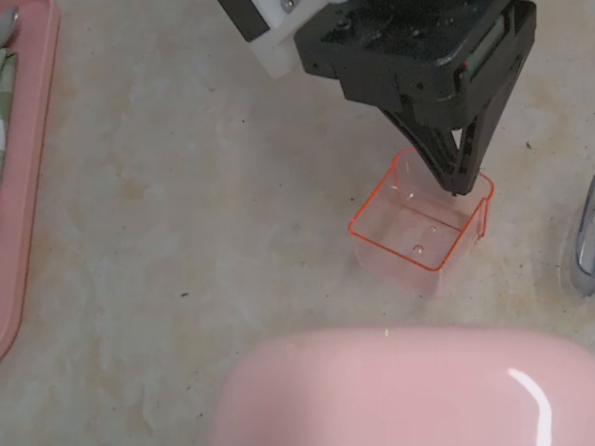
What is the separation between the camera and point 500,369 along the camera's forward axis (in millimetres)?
53

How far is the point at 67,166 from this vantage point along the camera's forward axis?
383mm

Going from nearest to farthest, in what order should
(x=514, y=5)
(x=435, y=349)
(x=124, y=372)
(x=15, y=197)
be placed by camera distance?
(x=435, y=349) → (x=514, y=5) → (x=124, y=372) → (x=15, y=197)

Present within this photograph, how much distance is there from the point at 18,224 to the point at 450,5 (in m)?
0.308

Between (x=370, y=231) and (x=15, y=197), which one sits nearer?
(x=370, y=231)

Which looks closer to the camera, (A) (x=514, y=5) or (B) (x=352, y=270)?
(A) (x=514, y=5)

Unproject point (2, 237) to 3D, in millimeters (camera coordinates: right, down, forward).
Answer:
(-179, 10, 369)

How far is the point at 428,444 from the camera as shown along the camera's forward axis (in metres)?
0.049

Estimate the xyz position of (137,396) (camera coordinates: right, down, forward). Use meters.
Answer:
(-0.080, 0.087, 0.291)

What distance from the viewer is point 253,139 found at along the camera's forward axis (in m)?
0.336

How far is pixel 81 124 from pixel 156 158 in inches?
2.87

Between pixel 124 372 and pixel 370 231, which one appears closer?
pixel 370 231

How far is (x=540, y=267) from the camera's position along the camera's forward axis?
0.773 feet

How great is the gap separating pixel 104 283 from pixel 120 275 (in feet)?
0.035

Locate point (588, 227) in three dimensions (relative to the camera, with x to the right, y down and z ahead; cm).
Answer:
(14.7, 0.2, 23.3)

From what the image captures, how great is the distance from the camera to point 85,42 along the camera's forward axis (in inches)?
17.07

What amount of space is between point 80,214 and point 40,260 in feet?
0.112

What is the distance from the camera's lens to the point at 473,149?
210mm

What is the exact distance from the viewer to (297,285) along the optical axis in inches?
11.12

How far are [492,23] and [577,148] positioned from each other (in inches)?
4.80

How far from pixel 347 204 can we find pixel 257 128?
0.083 meters

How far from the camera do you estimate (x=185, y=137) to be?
357 millimetres

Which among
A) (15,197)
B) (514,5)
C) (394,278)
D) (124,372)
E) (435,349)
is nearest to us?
(435,349)
